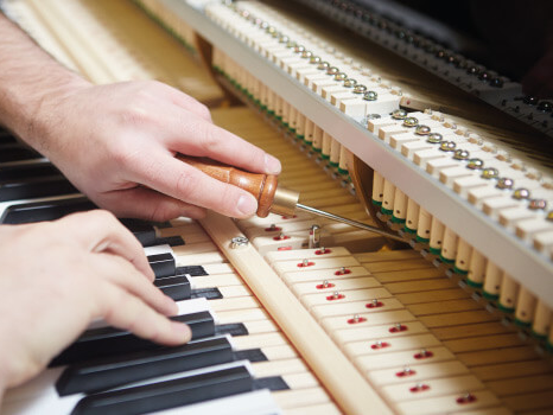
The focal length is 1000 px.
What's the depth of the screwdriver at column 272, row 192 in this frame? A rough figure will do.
0.55m or so.

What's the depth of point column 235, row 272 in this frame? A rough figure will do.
0.56m or so.

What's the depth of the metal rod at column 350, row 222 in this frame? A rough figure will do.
0.57m or so.

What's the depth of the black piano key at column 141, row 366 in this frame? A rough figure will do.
0.48m or so.

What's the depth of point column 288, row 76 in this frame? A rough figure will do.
0.59m or so.

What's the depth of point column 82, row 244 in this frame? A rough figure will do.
0.48m or so.

